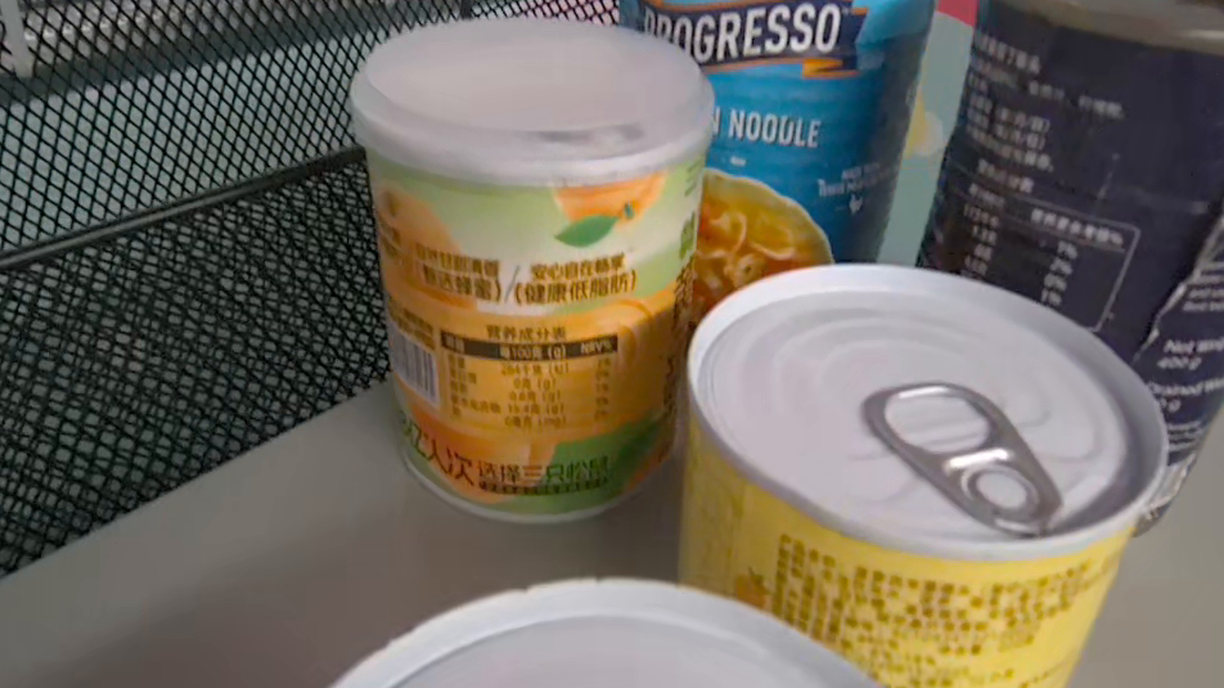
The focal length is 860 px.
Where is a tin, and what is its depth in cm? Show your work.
Pixel: (923, 436)
Opposite edges: (691, 405), (1108, 593)
Apparent size = √((1108 - 691)² + (593 - 405)²) = 457 px
Actual size ≈ 6.7 cm
Depth = focal length · actual size / apparent size = 860 · 6.7 / 457 = 12.6 cm
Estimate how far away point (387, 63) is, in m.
0.18
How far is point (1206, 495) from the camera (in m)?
0.22
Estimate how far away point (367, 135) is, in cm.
16.7
